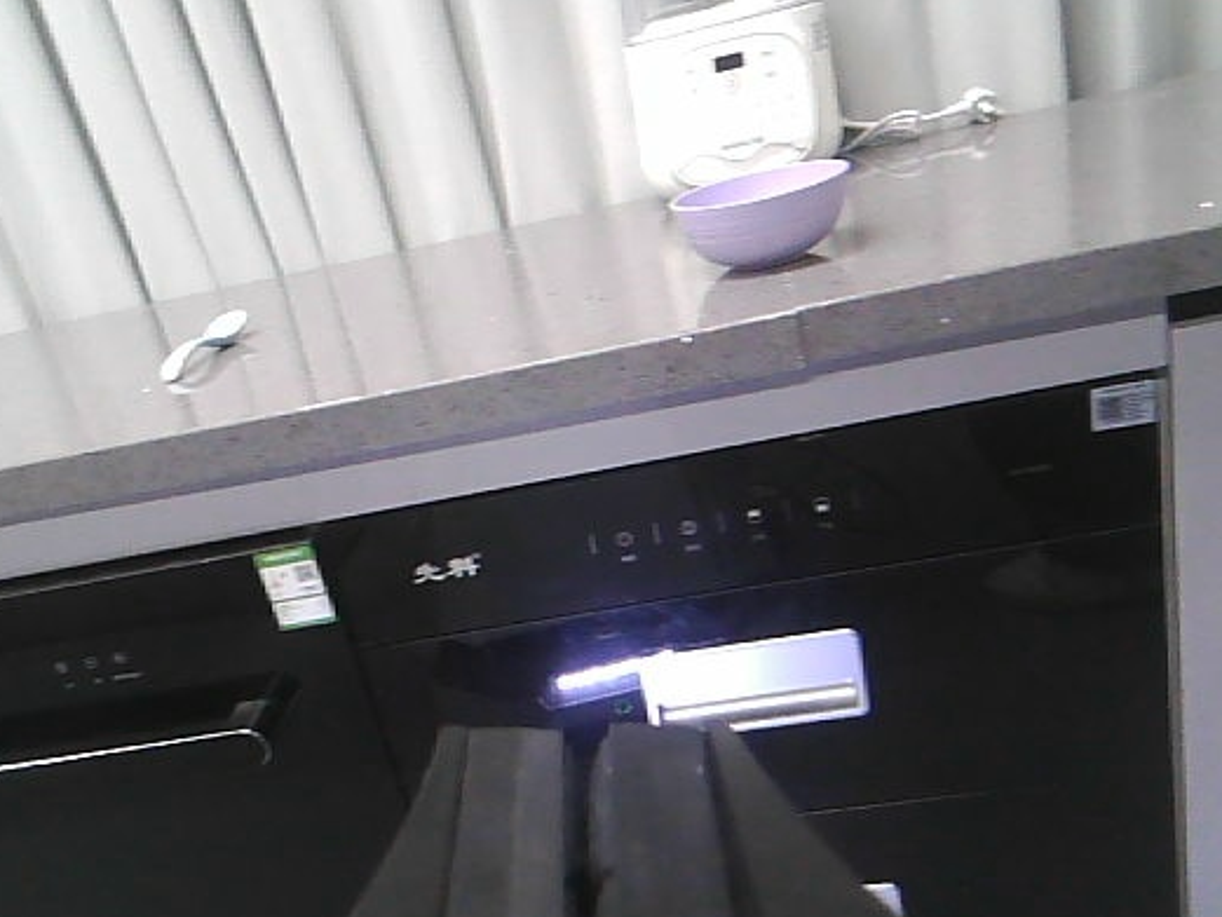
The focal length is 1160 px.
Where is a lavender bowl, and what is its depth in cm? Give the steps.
Pixel: (758, 221)
Edge pixels: (689, 237), (843, 199)
Apparent size = sqrt((843 - 689)^2 + (237 - 199)^2) = 159 px
Real size: about 11.3 cm
Depth = focal length * real size / apparent size = 1160 * 11.3 / 159 = 82.4 cm
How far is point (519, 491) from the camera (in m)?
0.836
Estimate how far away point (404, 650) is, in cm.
89.5
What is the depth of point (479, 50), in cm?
131.6
